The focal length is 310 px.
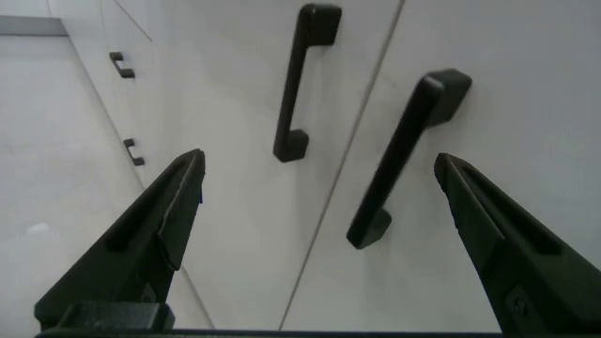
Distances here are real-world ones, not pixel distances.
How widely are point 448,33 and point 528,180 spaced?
69 millimetres

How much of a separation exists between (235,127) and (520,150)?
23.9 cm

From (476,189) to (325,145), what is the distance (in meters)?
0.117

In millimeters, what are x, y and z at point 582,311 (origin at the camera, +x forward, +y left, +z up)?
(62, -58, -30)

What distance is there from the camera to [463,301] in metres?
0.154

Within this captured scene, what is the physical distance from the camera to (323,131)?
0.673 feet

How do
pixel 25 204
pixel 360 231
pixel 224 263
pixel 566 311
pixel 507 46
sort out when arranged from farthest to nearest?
pixel 25 204
pixel 224 263
pixel 360 231
pixel 507 46
pixel 566 311

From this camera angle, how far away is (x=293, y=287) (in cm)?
28.8

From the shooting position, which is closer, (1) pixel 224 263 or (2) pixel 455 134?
(2) pixel 455 134

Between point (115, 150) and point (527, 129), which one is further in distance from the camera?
point (115, 150)

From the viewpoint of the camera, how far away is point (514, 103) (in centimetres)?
11.7

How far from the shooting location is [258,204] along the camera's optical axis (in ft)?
0.986

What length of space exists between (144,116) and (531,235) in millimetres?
661

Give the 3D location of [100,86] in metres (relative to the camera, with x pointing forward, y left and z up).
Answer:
(1.044, 0.683, 0.274)

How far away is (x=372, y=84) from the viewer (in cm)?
16.7

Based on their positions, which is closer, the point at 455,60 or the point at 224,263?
the point at 455,60

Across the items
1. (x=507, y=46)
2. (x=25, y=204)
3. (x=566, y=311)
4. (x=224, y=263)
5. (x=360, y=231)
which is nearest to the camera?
(x=566, y=311)

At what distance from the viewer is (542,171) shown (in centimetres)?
11.5

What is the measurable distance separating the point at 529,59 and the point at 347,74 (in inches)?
3.46

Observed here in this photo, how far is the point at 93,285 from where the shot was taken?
0.068 meters

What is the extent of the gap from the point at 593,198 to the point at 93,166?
1163 mm

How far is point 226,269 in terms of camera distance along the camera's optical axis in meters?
0.426

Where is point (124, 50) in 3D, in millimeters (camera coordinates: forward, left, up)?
(626, 359, 240)
